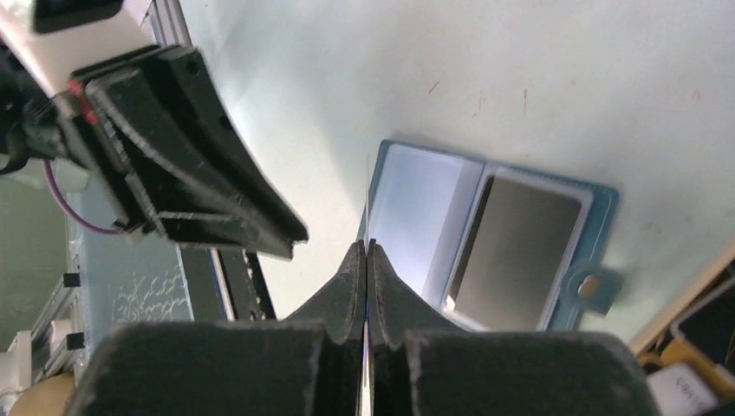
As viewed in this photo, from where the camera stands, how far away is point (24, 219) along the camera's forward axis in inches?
47.51

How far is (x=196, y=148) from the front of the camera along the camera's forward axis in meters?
0.193

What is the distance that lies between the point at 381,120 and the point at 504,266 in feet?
0.481

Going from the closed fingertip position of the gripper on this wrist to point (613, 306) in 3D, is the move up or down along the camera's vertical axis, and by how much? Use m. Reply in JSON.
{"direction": "down", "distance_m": 0.033}

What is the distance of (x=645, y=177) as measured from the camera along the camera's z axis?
0.604ft

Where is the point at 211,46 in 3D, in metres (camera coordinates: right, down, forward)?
(-0.211, -0.214, 0.490)

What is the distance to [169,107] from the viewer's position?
199mm

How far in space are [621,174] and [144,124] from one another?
0.238 metres

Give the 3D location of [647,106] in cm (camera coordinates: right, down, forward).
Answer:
(14.0, -5.1, 18.6)

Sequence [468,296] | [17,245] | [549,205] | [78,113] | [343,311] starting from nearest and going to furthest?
[343,311] < [78,113] < [549,205] < [468,296] < [17,245]

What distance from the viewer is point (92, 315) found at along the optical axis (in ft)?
2.146

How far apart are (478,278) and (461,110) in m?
0.111

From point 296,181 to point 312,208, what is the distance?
0.035 meters

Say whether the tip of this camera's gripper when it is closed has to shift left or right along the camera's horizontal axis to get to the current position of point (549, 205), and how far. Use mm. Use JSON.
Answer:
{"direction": "right", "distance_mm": 99}

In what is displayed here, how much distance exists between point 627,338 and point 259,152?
0.345 metres

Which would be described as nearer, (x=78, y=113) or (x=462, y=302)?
(x=78, y=113)

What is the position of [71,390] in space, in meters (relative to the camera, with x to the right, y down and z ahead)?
(-0.551, 0.336, 0.681)

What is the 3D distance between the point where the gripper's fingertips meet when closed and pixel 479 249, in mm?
101

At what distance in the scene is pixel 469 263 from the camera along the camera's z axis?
0.747 feet

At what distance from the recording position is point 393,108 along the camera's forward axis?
0.288 metres

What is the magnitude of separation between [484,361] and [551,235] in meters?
0.191

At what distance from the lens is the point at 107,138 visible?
184mm

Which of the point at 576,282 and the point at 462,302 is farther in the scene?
the point at 462,302

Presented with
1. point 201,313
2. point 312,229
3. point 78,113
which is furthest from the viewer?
point 201,313

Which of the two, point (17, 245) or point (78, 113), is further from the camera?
point (17, 245)

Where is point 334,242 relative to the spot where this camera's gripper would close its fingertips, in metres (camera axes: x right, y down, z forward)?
(-0.029, 0.012, 0.163)

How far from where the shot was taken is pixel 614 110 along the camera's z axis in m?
0.195
